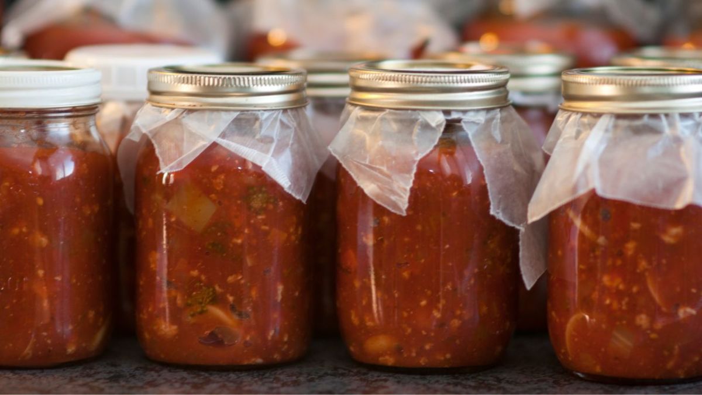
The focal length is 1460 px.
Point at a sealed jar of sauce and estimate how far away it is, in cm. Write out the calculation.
Location: (431, 214)
Endpoints: (427, 368), (435, 60)
Size in pixels = sqrt((435 - 427)^2 + (368 - 60)^2) = 308 px
True size: about 13.2 cm
Distance from the camera = focal length * true size / size in pixels = 1460 * 13.2 / 308 = 62.6 cm
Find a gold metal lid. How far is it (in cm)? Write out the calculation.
Location: (429, 85)
Endpoints: (350, 82), (506, 88)
Size in pixels = sqrt((506 - 350)^2 + (88 - 82)^2) = 156 px
True size: about 6.7 cm
Distance from the camera = focal length * true size / size in pixels = 1460 * 6.7 / 156 = 62.7 cm
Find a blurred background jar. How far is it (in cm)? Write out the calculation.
Location: (119, 124)
Endpoints: (119, 329), (133, 44)
Size in pixels = sqrt((133 - 119)^2 + (329 - 44)^2) = 285 px
True size: about 13.8 cm
Distance from the camera = focal length * true size / size in pixels = 1460 * 13.8 / 285 = 70.7 cm
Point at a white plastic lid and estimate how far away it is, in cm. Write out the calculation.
Location: (134, 65)
Endpoints: (68, 62), (221, 58)
Size in pixels = sqrt((221 - 68)^2 + (62 - 58)^2) = 153 px
True size: about 7.5 cm
Distance from the camera = focal length * true size / size in pixels = 1460 * 7.5 / 153 = 71.6 cm
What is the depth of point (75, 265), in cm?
64.3
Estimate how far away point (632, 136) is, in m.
0.599
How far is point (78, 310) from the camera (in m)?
0.646
